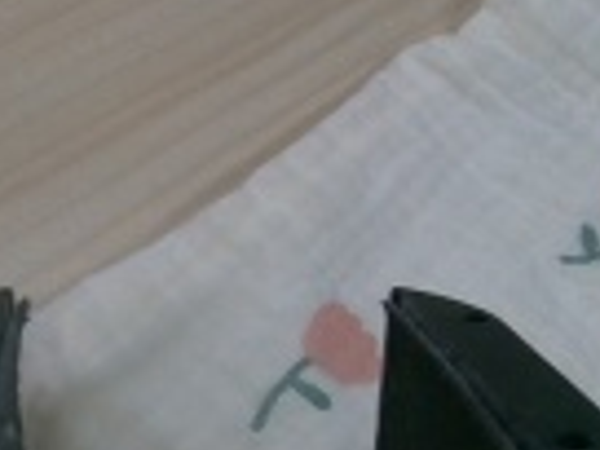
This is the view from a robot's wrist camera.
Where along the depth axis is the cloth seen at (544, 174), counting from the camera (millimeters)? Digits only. 200
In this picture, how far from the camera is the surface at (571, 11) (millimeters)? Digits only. 237
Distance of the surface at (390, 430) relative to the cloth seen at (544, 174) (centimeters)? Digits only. 11.0
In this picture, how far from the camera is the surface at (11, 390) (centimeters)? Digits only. 9.1
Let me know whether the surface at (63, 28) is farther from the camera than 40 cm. No.
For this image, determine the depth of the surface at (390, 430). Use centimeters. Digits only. 10.1
